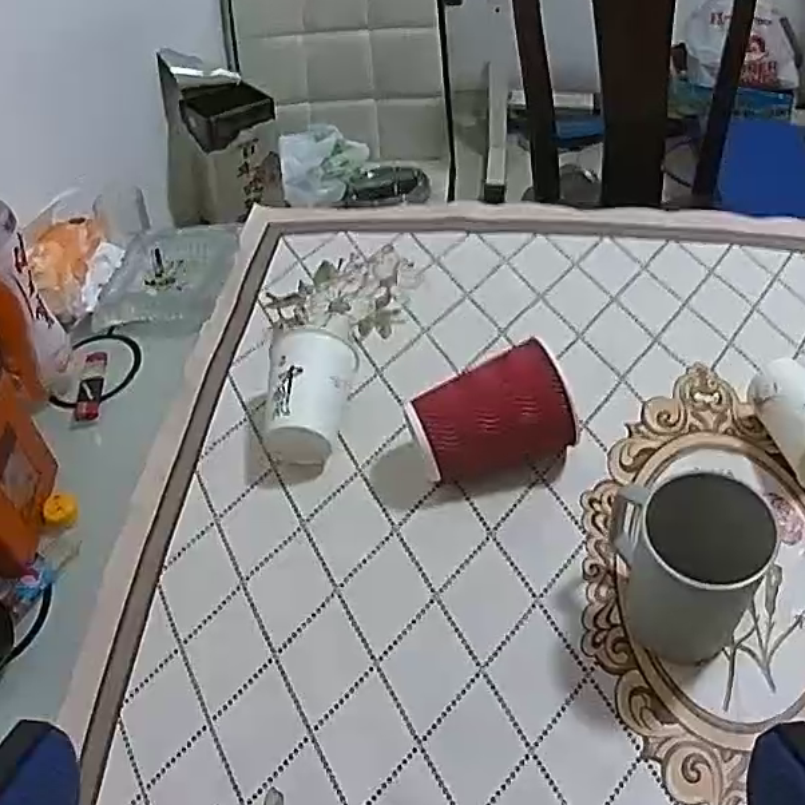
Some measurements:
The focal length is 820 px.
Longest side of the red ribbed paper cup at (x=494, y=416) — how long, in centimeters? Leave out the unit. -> 10.6
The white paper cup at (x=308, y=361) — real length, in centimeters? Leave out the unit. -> 10.7
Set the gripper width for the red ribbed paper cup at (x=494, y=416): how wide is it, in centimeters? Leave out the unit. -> 7.3
